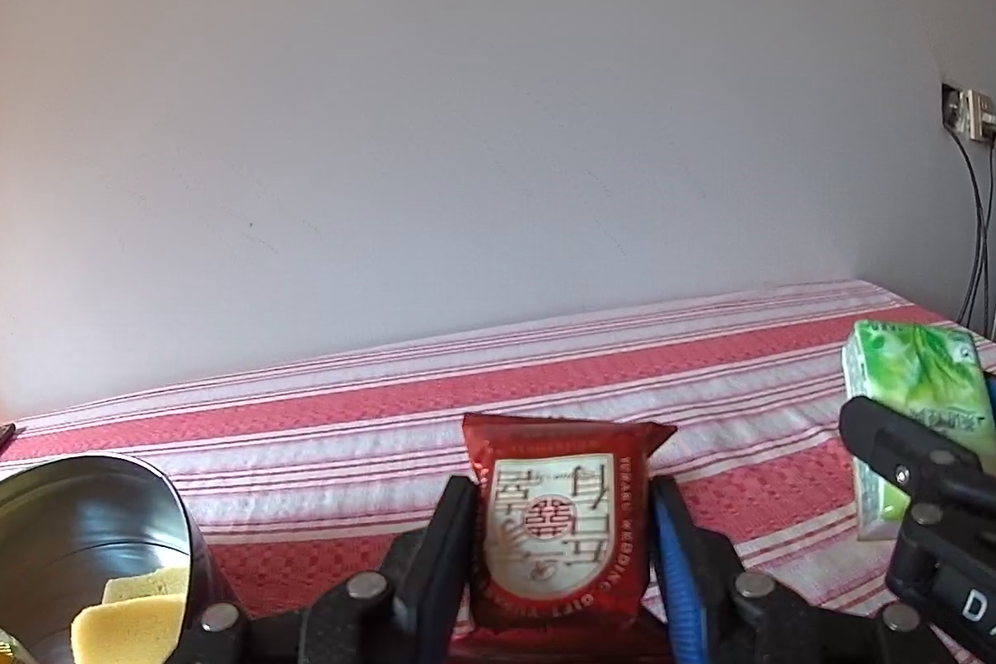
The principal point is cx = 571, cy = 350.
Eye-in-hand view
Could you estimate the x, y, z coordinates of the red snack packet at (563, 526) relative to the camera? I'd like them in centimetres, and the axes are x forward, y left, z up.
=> 10.0, -0.1, -3.3
